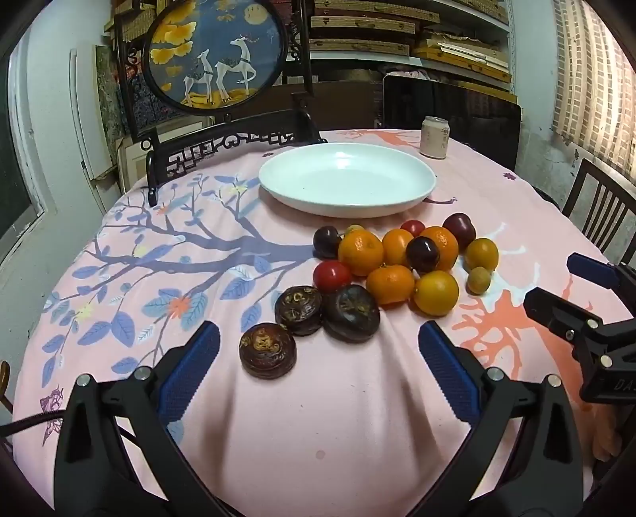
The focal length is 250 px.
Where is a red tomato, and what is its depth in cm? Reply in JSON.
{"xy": [332, 275], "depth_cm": 19.2}
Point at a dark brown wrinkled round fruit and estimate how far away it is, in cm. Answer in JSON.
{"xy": [266, 348], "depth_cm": 14.8}
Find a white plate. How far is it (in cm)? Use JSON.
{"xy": [332, 180], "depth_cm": 36.8}
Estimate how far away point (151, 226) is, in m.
0.317
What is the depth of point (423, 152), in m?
0.486
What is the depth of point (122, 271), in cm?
23.8
